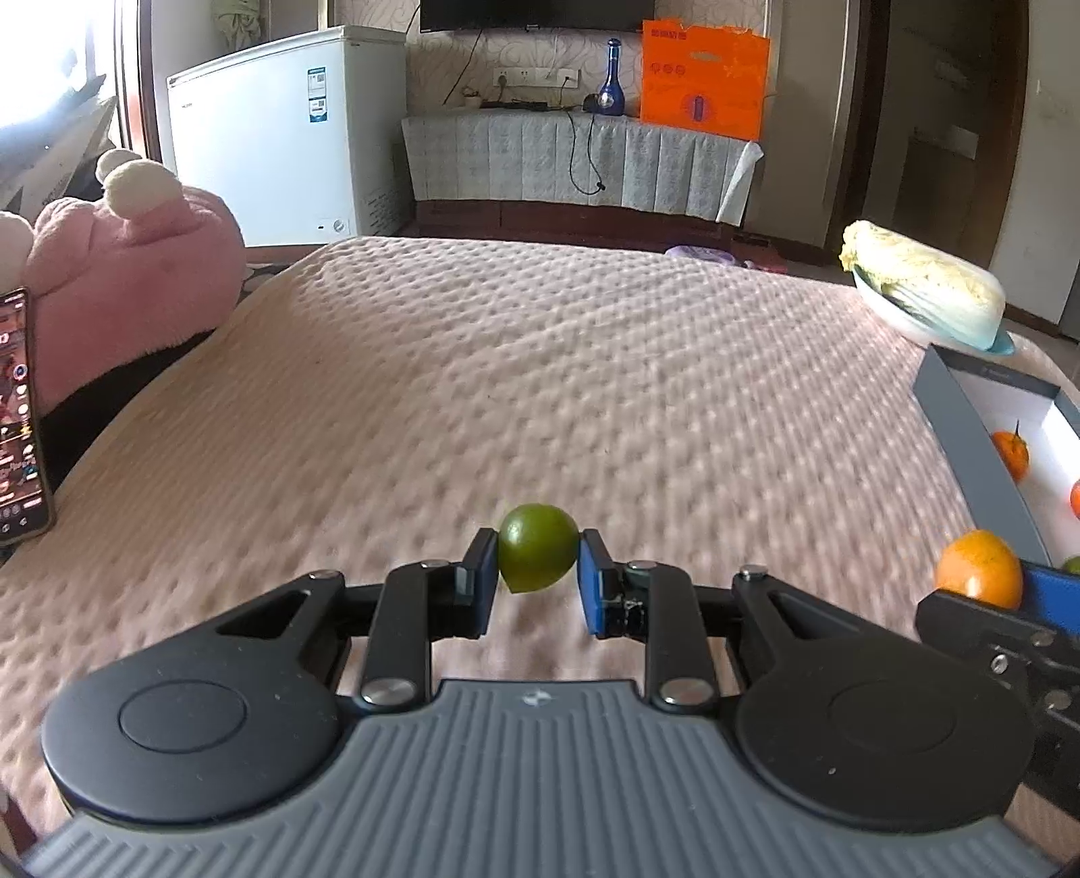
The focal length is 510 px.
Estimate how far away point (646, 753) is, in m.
0.049
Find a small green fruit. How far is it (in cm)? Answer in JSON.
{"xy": [538, 537], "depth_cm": 14.7}
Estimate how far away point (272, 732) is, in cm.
4.8
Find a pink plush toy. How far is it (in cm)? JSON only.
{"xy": [140, 269], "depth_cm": 25.4}
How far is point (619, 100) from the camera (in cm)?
160.5
